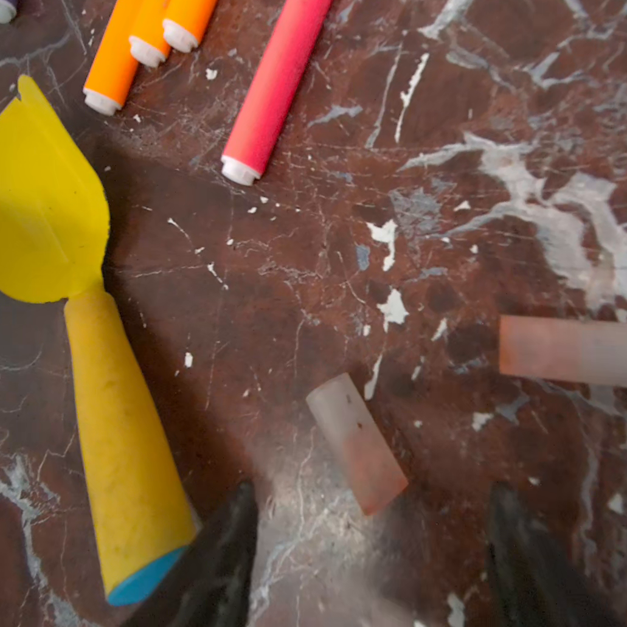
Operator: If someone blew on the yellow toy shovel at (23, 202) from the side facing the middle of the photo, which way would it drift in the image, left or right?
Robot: Left.
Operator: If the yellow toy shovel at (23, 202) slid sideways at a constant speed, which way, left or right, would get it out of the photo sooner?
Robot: Left.
